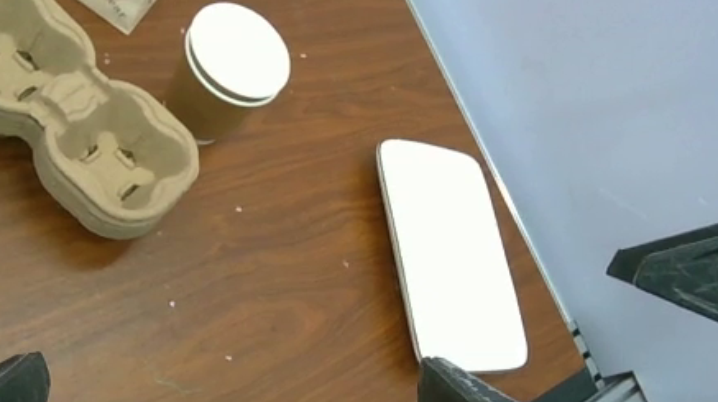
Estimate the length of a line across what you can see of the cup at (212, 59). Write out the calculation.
Real size ≈ 8.0 cm
Endpoints: (187, 31), (257, 108)
Size in pixels = sqrt((257 - 187)^2 + (108 - 31)^2) = 104 px
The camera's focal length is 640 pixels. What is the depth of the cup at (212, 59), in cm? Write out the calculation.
Depth = focal length * real size / size in pixels = 640 * 8.0 / 104 = 49.2 cm
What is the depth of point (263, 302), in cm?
57.0
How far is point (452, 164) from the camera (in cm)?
71.2
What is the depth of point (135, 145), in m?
0.510
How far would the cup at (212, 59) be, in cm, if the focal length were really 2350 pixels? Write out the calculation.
Depth = focal length * real size / size in pixels = 2350 * 8.0 / 104 = 180.8 cm
